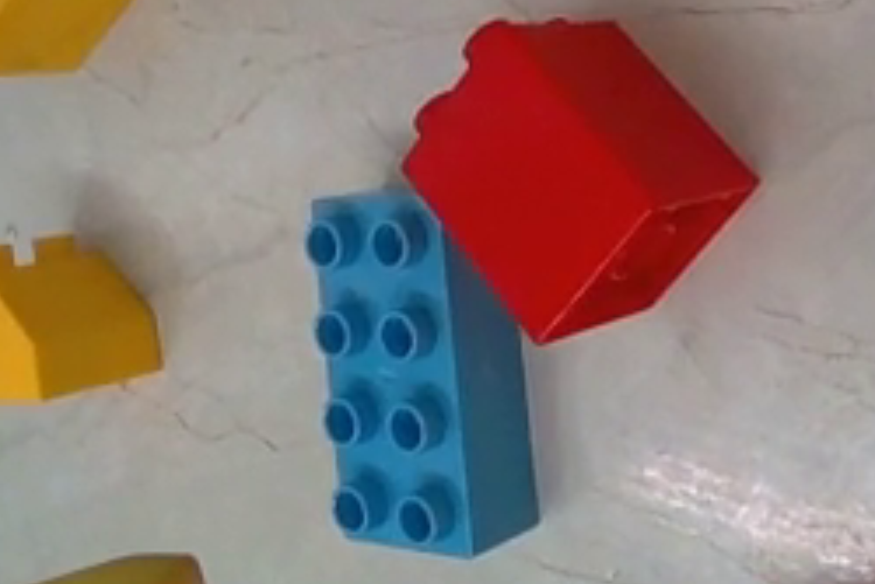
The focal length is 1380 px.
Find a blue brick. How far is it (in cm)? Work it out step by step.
Pixel: (418, 368)
Edge pixels: (327, 383), (525, 364)
Span in pixels = sqrt((525 - 327)^2 + (383 - 364)^2) = 199 px
Actual span: about 3.7 cm
Distance = focal length * actual span / span in pixels = 1380 * 3.7 / 199 = 25.7 cm
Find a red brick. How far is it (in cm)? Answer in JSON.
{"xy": [579, 169], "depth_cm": 20.1}
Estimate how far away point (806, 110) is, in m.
0.214
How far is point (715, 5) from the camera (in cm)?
22.2
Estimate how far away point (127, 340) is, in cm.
30.7
